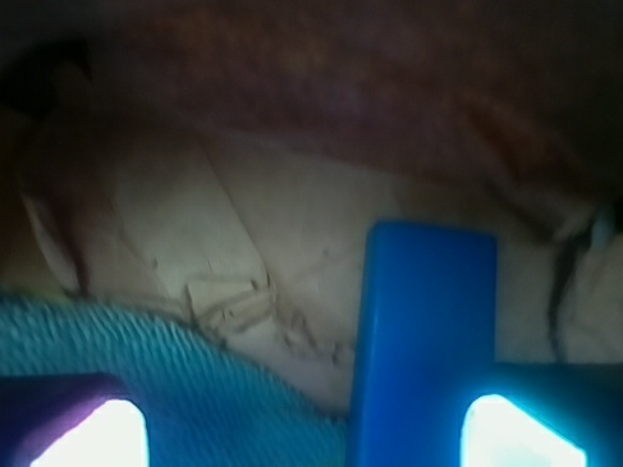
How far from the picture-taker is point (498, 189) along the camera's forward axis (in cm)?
11.8

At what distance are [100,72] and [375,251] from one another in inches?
3.55

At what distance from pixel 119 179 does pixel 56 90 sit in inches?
1.24

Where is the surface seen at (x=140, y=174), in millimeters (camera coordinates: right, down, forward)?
(-50, -17, 121)

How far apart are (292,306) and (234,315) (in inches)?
0.62

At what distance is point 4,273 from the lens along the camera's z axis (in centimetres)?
11.2

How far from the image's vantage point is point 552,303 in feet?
0.373

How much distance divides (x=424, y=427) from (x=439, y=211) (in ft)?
0.187

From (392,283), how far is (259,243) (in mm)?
38

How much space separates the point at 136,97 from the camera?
121mm

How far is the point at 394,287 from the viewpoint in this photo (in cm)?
10.3

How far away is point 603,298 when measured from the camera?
0.110 m

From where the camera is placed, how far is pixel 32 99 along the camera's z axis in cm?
11.8

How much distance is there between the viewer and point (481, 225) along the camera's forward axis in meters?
0.118

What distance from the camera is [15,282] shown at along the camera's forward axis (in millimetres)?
112

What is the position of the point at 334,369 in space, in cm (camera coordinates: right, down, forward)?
(0.6, 3.6, 11.0)

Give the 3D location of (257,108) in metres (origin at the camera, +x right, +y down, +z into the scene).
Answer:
(-0.015, -0.035, 0.120)
